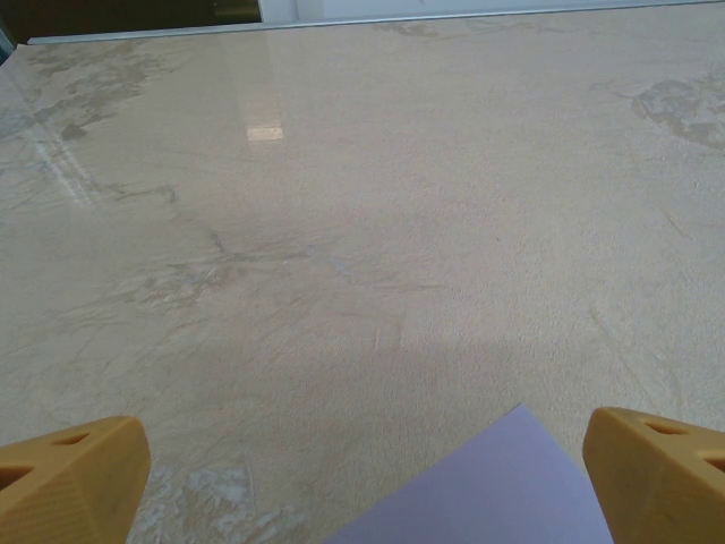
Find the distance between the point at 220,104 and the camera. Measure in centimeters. Around 29.5 cm
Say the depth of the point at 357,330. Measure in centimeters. Around 18.4 cm
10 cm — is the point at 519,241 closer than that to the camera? No
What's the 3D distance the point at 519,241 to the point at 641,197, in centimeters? Around 7.5 cm
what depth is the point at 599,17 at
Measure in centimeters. Around 35.5 cm
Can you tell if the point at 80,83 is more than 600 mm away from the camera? No
